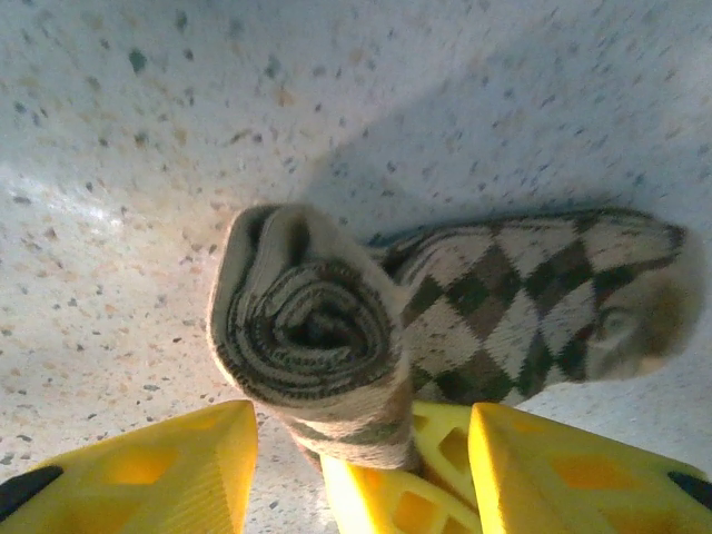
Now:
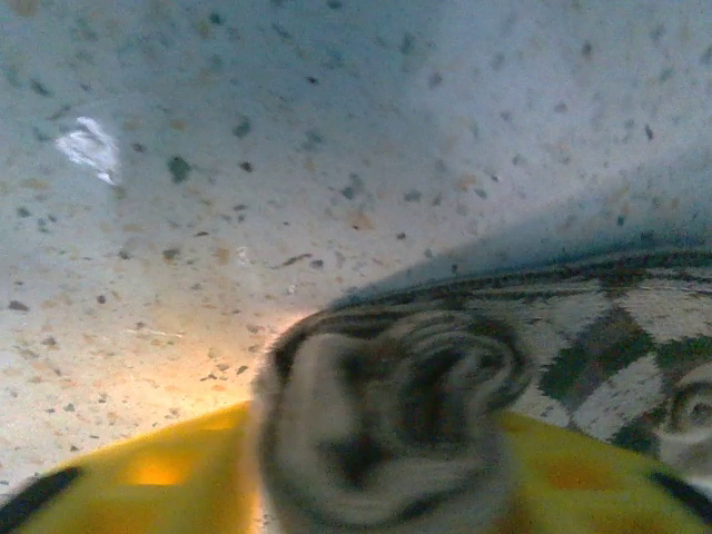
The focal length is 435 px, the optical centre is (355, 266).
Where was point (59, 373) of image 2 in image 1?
[61, 265]
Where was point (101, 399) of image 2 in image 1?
[99, 291]
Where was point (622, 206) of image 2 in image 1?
[483, 69]
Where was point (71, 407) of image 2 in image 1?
[74, 302]
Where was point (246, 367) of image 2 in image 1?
[216, 246]
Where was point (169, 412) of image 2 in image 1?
[157, 300]
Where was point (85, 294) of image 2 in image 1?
[75, 182]
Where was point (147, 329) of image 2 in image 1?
[129, 214]
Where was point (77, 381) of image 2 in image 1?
[76, 272]
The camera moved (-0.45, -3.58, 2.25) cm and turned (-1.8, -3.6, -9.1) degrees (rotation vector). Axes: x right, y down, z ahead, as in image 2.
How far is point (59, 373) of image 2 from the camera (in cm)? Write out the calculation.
Same point in image 1: (61, 265)
Lens distortion: small
Without the rotation = (61, 265) rotated by (1.8, 3.6, 9.1) degrees = (103, 209)
Shift in y = 209 − 373 = -164 px
Pixels from centre = 209 − 266 = -57 px
Depth = (focal length × move down − pixels from centre × move ahead) / shift = (435 × (-3.58) − (-57) × 2.25) / (-164) = (-1557.3 − (-128.25)) / (-164) = -1429.05 / (-164) = 8.7 cm
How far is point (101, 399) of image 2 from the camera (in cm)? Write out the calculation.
Same point in image 1: (99, 291)
Lens distortion: small
Without the rotation = (99, 291) rotated by (1.8, 3.6, 9.1) degrees = (135, 239)
Shift in y = 239 − 399 = -160 px
Pixels from centre = 239 − 266 = -27 px
Depth = (focal length × move down − pixels from centre × move ahead) / shift = (435 × (-3.58) − (-27) × 2.25) / (-160) = (-1557.3 − (-60.75)) / (-160) = -1496.55 / (-160) = 9.4 cm
